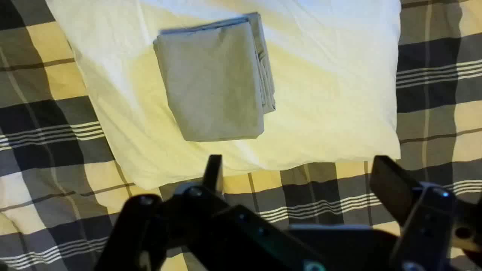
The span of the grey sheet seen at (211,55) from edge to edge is 20.0 cm.
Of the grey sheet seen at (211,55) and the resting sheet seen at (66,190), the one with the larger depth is the resting sheet.
